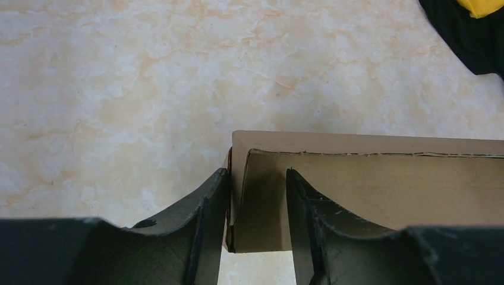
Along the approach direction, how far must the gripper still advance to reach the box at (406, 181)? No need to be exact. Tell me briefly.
Estimated 10 mm.
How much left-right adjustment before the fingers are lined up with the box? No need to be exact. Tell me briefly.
102 mm to the right, more or less.
